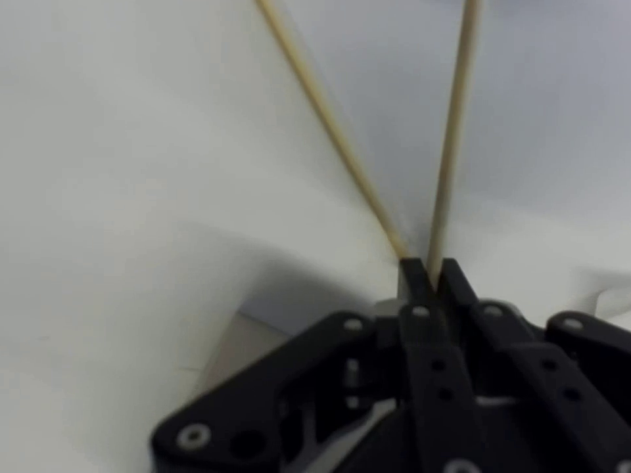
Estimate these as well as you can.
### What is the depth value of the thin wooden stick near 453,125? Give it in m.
0.169 metres, roughly.

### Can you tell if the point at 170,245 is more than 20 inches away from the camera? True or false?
false

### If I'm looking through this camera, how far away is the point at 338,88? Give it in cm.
Approximately 16.8 centimetres.

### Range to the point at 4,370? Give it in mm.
Somewhere near 240 millimetres.

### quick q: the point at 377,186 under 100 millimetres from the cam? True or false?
false

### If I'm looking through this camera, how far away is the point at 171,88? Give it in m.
Depth: 0.174 metres.

